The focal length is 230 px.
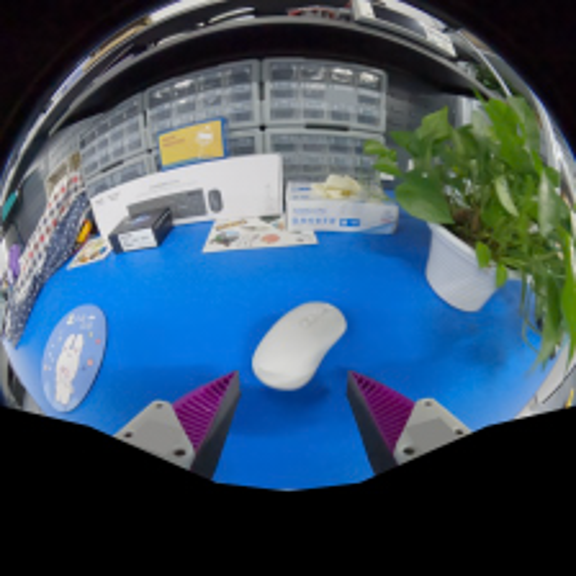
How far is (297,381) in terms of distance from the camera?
0.198 metres

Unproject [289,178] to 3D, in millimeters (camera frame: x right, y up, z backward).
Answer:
(2, 256, -488)

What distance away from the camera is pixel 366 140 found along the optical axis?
1.365ft

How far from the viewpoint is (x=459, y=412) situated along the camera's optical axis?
0.160m

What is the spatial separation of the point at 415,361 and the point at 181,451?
0.804 feet

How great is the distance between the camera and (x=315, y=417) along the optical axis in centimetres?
18.4

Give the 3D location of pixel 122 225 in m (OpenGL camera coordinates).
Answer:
(-0.390, 0.146, -0.403)

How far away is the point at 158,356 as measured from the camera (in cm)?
22.9

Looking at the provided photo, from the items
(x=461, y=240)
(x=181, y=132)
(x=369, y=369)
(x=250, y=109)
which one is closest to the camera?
(x=369, y=369)

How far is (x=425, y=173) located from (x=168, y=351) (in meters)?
0.395

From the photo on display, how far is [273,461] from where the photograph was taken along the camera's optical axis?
0.152m

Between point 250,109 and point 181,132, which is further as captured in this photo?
point 250,109

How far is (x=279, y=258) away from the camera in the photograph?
0.364 metres

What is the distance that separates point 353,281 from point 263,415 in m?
0.220

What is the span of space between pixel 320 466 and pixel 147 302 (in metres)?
0.313

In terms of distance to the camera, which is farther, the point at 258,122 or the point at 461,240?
the point at 258,122

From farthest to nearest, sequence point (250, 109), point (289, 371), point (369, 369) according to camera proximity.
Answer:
point (250, 109) → point (369, 369) → point (289, 371)

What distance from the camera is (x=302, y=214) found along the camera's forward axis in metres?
0.400

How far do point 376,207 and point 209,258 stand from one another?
31.9 cm

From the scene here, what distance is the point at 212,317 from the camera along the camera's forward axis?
0.274 m

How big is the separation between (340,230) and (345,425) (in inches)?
13.65

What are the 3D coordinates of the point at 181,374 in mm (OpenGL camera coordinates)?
(-118, -96, -215)

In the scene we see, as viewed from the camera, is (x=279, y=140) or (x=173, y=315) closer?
(x=173, y=315)
